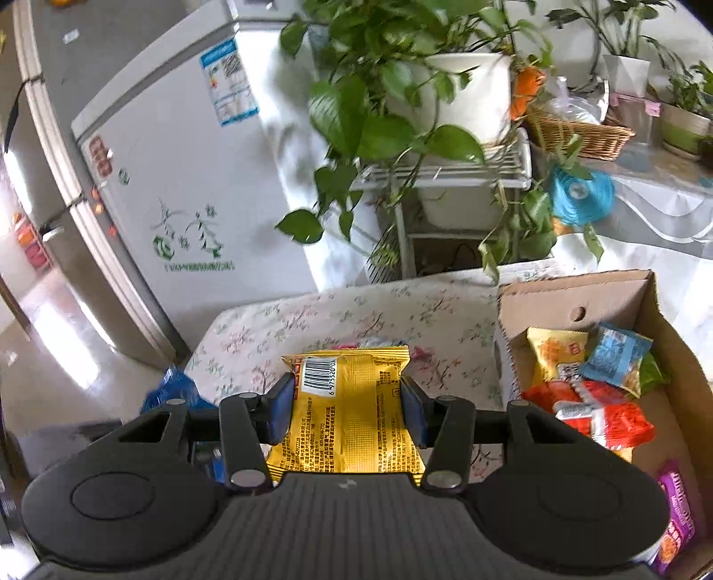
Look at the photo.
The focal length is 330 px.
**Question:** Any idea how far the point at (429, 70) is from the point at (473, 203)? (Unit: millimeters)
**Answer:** 364

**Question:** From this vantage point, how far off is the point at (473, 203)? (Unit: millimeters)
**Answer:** 600

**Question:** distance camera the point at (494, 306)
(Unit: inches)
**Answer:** 15.4

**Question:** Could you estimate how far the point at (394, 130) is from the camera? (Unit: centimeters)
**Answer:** 30.4

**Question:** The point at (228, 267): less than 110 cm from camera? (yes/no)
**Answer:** Yes.

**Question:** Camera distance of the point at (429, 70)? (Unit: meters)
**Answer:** 0.278

